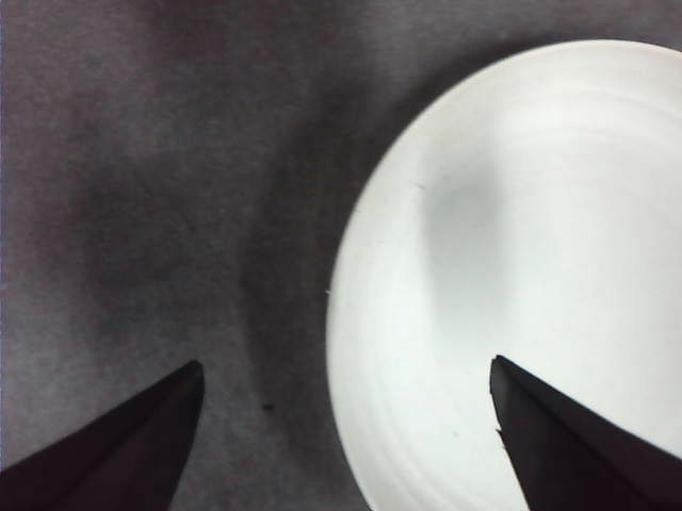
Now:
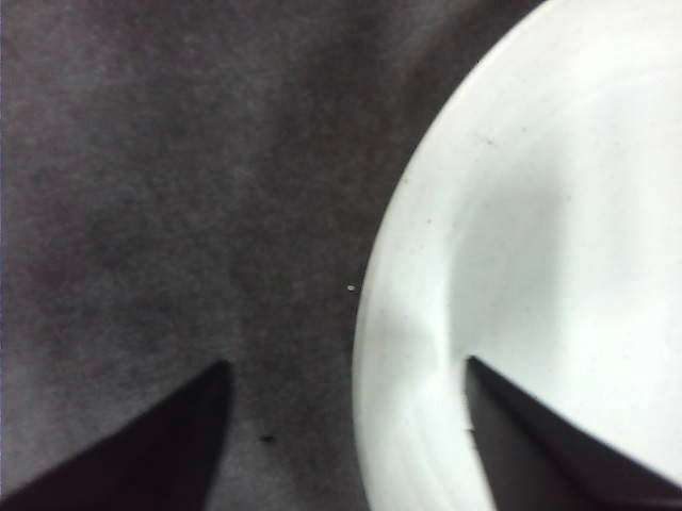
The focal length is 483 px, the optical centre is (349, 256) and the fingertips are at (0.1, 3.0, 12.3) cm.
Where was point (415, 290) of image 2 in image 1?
[372, 293]
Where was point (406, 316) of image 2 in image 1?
[367, 313]
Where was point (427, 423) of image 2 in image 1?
[385, 389]
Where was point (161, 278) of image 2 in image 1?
[191, 286]
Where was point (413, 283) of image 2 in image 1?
[371, 288]
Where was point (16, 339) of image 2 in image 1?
[86, 331]
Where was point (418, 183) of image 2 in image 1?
[368, 213]
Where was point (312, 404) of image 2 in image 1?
[302, 379]
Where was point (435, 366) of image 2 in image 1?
[392, 350]
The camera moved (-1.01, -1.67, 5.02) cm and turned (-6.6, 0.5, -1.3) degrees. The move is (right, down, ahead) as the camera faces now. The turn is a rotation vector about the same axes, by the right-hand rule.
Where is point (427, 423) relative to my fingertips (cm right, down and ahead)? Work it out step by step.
In image 1: (385, 389)
Lens distortion: small
With the camera's turn undone = (385, 389) rotated by (6.6, -0.5, 1.3) degrees = (378, 331)
Shift in y = 331 - 423 = -92 px
Pixels from centre = 331 - 256 = 75 px
Depth = (focal length · move down - pixels from centre · move ahead) / shift = (483 · (-1.67) - 75 · 5.02) / (-92) = (-806.61 - 376.5) / (-92) = -1183.11 / (-92) = 12.9 cm
Right of the camera = (x - centre x) · depth / focal length = (427 - 349) · 12.9 / 483 = 2.1 cm
Down from the camera = (y - centre y) · depth / focal length = (423 - 256) · 12.9 / 483 = 4.5 cm
From the fingertips = (right, down, depth) - fingertips = (2.1, 4.5, 12.9) - (0.1, 3.0, 12.3) = (2.0, 1.5, 0.6) cm
Between the fingers? maybe
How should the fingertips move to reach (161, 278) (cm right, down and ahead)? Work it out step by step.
In image 1: (191, 286)
Lens distortion: small
With the camera's turn undone = (191, 286) rotated by (6.6, -0.5, 1.3) degrees = (186, 227)
Shift in y = 227 - 278 = -51 px
Pixels from centre = 227 - 256 = -29 px
Depth = (focal length · move down - pixels from centre · move ahead) / shift = (483 · (-1.67) - (-29) · 5.02) / (-51) = (-806.61 - (-145.58)) / (-51) = -661.03 / (-51) = 13.0 cm
Right of the camera = (x - centre x) · depth / focal length = (161 - 349) · 13.0 / 483 = -5.1 cm
Down from the camera = (y - centre y) · depth / focal length = (278 - 256) · 13.0 / 483 = 0.6 cm
From the fingertips = (right, down, depth) - fingertips = (-5.1, 0.6, 13.0) - (0.1, 3.0, 12.3) = (-5.2, -2.4, 0.7) cm
Between the fingers? no
